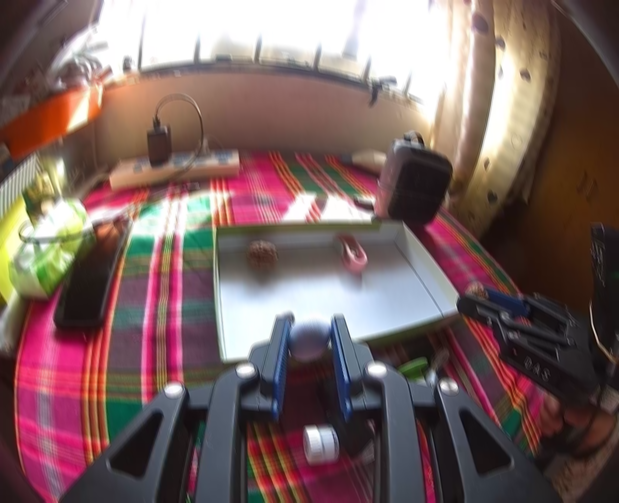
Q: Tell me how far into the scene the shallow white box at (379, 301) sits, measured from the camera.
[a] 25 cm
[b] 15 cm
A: a
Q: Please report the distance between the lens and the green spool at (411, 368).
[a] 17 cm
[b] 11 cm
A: a
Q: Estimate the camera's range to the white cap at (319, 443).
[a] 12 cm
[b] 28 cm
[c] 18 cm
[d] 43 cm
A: a
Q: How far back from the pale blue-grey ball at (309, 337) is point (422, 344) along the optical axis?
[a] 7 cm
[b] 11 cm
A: b
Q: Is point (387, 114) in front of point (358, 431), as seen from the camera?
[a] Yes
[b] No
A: b
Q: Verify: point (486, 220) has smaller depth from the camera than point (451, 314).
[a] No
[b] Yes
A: a
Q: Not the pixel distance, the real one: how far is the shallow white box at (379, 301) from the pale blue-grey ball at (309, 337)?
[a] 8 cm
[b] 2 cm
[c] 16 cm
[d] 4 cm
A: c
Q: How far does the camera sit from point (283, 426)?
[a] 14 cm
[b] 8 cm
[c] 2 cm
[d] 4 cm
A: a
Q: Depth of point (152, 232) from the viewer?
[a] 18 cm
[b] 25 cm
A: b
